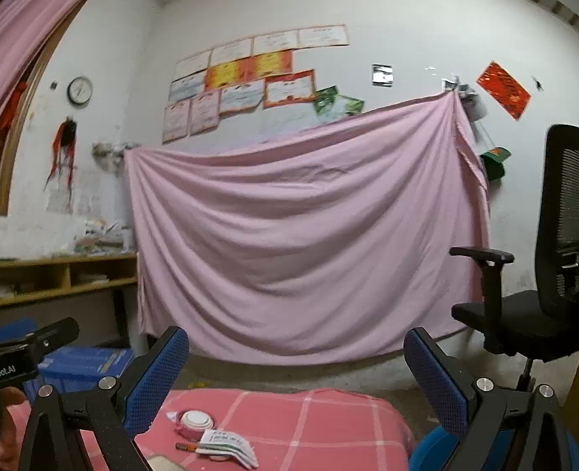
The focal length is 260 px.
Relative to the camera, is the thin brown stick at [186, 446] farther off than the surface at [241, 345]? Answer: No
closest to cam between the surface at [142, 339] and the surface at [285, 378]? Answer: The surface at [285, 378]
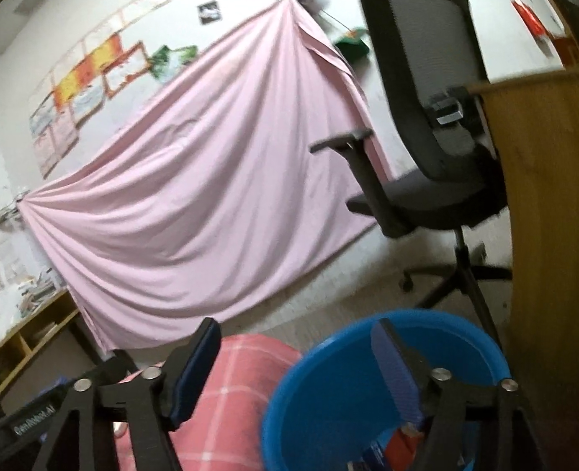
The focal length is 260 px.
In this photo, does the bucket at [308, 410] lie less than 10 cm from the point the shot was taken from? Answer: No
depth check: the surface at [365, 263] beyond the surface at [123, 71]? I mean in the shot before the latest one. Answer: No
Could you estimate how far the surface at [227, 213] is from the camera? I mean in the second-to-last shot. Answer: 114.3 cm
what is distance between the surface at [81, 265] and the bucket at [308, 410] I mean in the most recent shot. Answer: 132.0 cm
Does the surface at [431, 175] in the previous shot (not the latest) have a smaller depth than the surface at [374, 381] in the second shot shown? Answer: No
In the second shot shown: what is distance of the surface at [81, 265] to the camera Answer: 100.1 cm
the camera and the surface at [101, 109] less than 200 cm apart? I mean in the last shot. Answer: Yes
